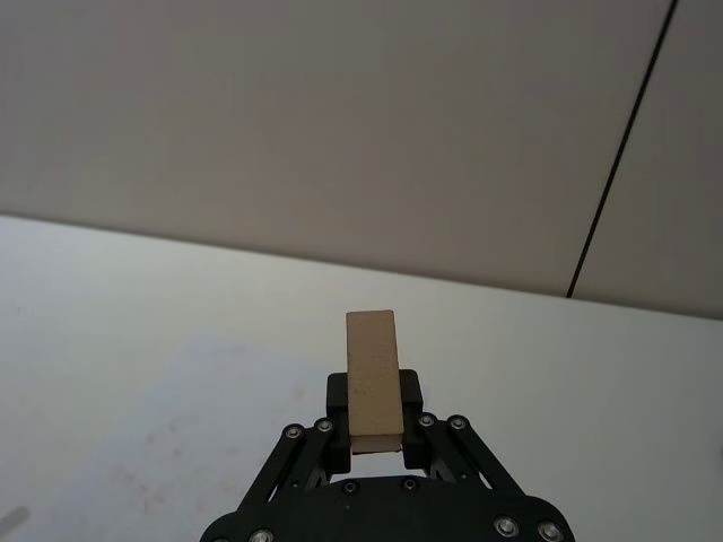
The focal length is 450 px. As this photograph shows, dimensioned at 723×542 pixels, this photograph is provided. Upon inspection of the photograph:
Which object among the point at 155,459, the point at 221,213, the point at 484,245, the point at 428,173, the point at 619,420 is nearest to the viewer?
the point at 155,459

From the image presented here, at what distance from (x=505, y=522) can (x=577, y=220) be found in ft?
1.161

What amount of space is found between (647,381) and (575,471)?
11.7 cm

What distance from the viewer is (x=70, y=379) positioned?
1.173ft

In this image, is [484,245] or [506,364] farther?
[484,245]

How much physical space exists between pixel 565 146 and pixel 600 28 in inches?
3.38

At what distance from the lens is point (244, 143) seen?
1.421 feet

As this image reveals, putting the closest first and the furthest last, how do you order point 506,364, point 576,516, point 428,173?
point 576,516
point 506,364
point 428,173

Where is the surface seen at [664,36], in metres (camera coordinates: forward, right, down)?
(0.304, 0.211, -0.162)

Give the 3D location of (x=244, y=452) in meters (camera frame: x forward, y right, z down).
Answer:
(0.307, -0.079, 0.125)

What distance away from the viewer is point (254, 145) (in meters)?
0.431

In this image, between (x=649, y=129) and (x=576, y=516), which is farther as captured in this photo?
(x=649, y=129)

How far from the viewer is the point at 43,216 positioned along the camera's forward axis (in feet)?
1.830

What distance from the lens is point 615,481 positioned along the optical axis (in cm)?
29.1

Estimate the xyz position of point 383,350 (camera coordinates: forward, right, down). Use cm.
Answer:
(16.1, 0.9, 2.9)

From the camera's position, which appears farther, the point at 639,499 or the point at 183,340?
the point at 183,340

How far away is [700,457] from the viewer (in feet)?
1.001

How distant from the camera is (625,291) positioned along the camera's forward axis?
1.395 feet

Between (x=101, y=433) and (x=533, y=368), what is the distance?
1.105 feet

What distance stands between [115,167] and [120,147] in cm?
2.9

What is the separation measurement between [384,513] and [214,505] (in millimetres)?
218

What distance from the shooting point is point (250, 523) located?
0.102 m

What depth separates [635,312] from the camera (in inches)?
16.56
